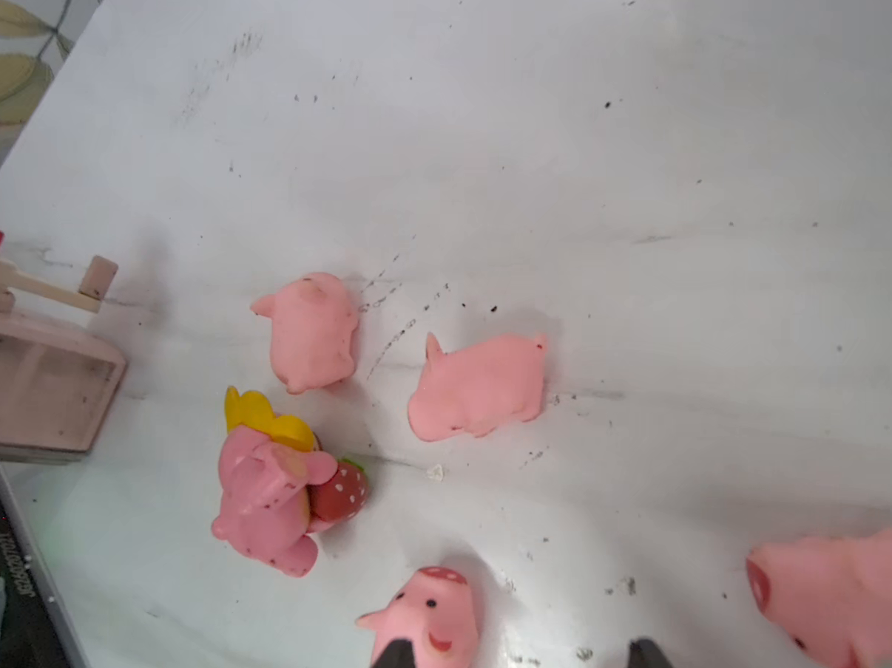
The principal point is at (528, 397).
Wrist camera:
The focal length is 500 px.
Compute the offset of the toy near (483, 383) from the fingertips (where they meet when closed) in the camera frame, x right, y down, z forward, in millimetres.
-9, -50, 57
hey, could you tell me where the pink pig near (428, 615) is compared to the gripper's fingertips? i'd like x, y, z in millimetres, with the camera's axes being x right, y down, z forward.
-25, 15, 54
